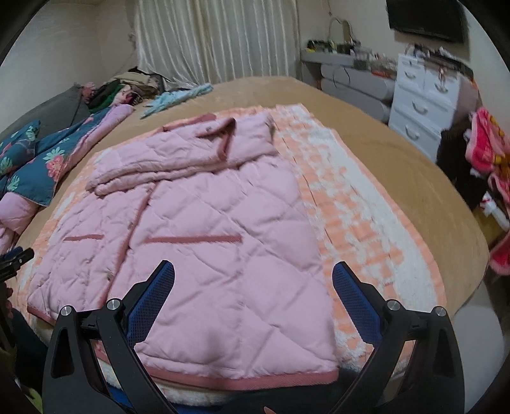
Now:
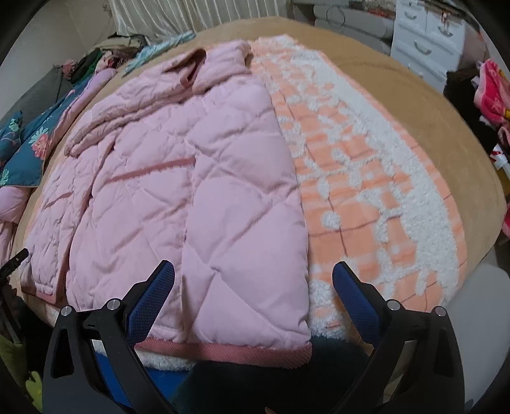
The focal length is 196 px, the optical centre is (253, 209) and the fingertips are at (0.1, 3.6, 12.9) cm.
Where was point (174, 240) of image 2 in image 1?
[236, 304]
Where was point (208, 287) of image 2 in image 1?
[268, 337]
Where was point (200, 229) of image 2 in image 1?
[257, 297]
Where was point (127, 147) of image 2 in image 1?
[168, 209]
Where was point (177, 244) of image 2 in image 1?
[238, 307]
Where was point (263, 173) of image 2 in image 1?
[300, 256]
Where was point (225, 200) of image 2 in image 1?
[274, 276]
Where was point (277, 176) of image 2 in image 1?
[309, 259]
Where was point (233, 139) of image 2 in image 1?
[274, 225]
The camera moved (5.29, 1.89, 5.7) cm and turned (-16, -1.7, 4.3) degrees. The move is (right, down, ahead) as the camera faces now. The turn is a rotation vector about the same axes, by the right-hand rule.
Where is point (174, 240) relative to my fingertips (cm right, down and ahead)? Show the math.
Match in image 1: (236, 304)
Lens distortion: small
With the camera's turn undone = (236, 304) rotated by (16, 1.7, -4.3) degrees = (248, 244)
Shift in x = 248 - 174 = 74 px
Pixels from centre = 248 - 253 = -5 px
Depth = (focal length × move right - pixels from centre × move ahead) / shift = (196 × 5.29 - (-5) × 5.7) / 74 = (1036.84 - (-28.5)) / 74 = 1065.34 / 74 = 14.4 cm
Right of the camera ≈ -6.2 cm
Down from the camera ≈ 2.5 cm
Offset = (right, down, depth) - fingertips = (-6.2, 2.5, 14.4) - (0.1, 3.6, 12.9) = (-6.3, -1.1, 1.5) cm
Would the fingertips close on that exact spot? no
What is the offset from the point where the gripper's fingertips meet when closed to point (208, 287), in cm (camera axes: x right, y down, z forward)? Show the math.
Match in image 1: (268, 337)
Lens distortion: too large to triangulate
Estimated depth ≈ 11.0 cm
Right of the camera ≈ -2.7 cm
Down from the camera ≈ 4.8 cm
Offset = (right, down, depth) - fingertips = (-2.7, 4.8, 11.0) - (0.1, 3.6, 12.9) = (-2.8, 1.2, -1.9) cm
Would the fingertips close on that exact spot? maybe
